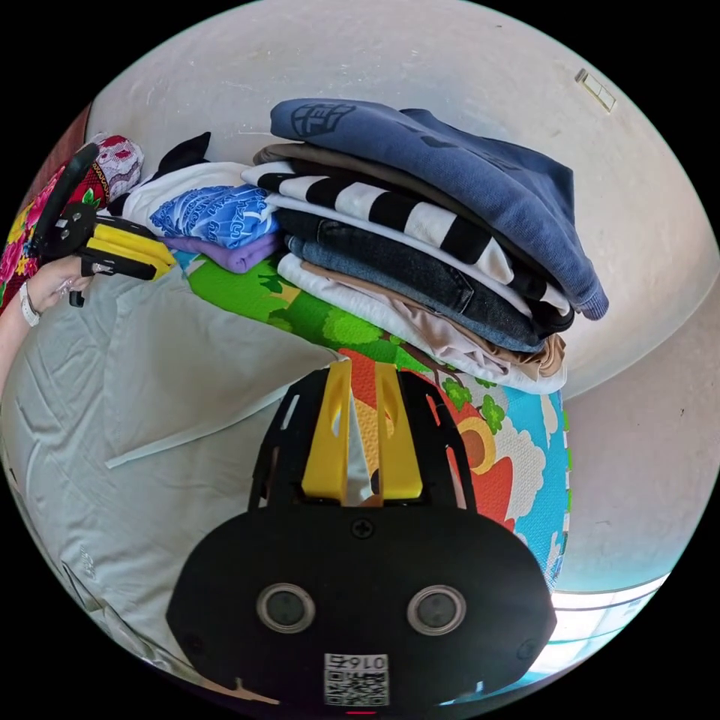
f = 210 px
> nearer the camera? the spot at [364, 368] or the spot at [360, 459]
spot at [360, 459]
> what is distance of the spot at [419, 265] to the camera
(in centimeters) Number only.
22
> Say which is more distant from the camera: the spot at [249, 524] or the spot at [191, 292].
spot at [191, 292]
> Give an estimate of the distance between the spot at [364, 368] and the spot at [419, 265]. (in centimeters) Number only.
15
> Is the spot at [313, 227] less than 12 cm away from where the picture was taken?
No
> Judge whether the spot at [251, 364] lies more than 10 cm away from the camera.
Yes
